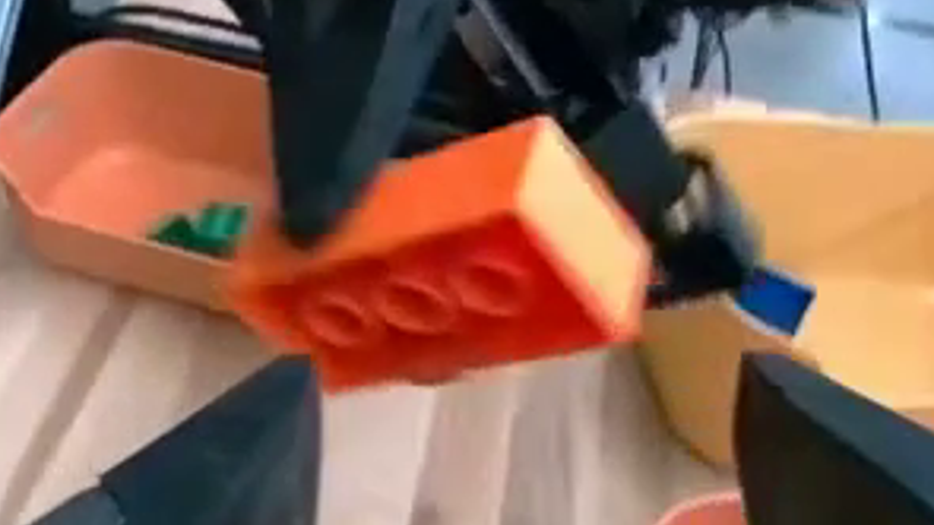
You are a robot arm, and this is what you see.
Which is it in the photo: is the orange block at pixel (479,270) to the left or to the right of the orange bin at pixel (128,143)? Right.
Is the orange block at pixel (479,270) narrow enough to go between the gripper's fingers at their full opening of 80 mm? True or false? True.
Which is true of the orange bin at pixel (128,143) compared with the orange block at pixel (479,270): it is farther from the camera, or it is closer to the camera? Farther.
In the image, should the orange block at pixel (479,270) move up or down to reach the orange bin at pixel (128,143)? Up.
